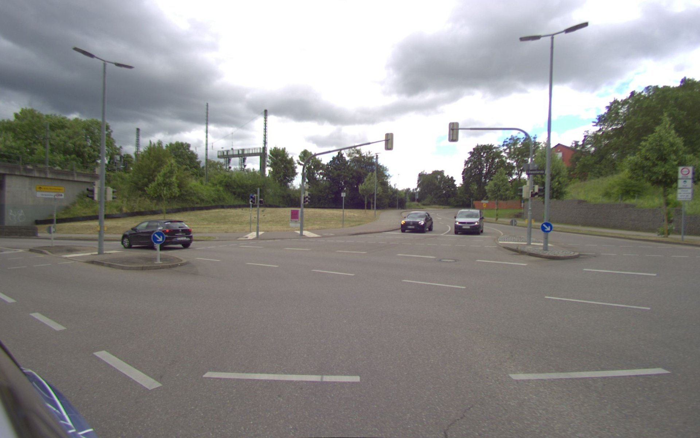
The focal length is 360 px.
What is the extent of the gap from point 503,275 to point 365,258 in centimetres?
516

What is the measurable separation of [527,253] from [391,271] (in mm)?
6238

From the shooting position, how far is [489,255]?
43.9ft

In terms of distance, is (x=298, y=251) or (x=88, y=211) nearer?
(x=298, y=251)

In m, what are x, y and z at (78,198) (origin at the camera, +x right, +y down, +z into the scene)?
(-27.72, -1.96, 37.94)

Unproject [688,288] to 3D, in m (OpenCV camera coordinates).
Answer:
(6.67, 1.33, 7.06)

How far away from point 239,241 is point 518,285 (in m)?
18.6

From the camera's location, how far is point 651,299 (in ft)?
20.7

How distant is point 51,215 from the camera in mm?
35842

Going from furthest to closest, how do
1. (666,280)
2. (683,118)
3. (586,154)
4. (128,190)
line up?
1. (586,154)
2. (683,118)
3. (128,190)
4. (666,280)

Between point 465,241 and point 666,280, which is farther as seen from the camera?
point 465,241

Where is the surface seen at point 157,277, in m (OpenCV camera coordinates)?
(-5.13, 1.59, 9.98)

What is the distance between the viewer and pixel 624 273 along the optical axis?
352 inches

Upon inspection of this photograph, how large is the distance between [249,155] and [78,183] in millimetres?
37075

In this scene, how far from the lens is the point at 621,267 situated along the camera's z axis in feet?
32.8

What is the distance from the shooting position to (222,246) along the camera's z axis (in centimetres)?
2003

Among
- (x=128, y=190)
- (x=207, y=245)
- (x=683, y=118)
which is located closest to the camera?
(x=207, y=245)

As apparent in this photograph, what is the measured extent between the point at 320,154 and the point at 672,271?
18.7 m

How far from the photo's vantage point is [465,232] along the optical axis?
2575 centimetres

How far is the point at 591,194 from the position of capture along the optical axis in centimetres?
4291

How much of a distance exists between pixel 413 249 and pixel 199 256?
916 centimetres

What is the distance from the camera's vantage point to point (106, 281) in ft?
31.0
